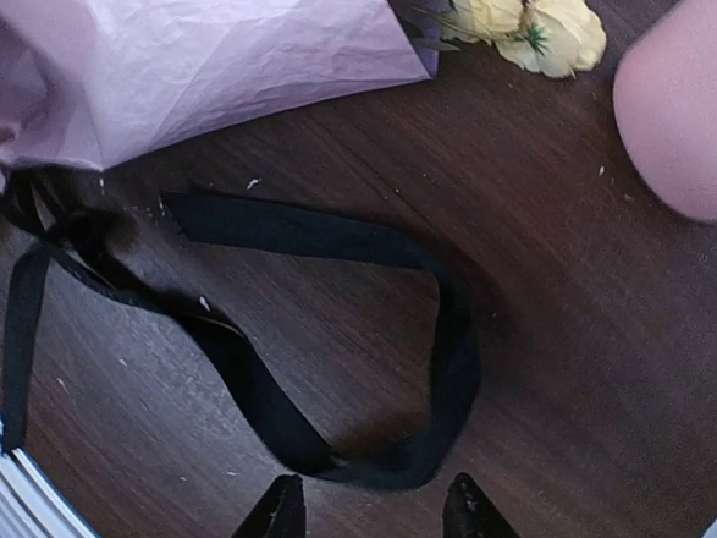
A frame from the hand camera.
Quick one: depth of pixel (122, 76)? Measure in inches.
About 5.5in.

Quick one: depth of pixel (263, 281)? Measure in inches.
About 8.2in.

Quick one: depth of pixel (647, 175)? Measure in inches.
About 7.5in.

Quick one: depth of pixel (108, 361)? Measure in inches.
About 8.2in.

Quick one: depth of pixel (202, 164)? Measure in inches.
About 8.5in.

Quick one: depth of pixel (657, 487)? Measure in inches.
About 7.5in.

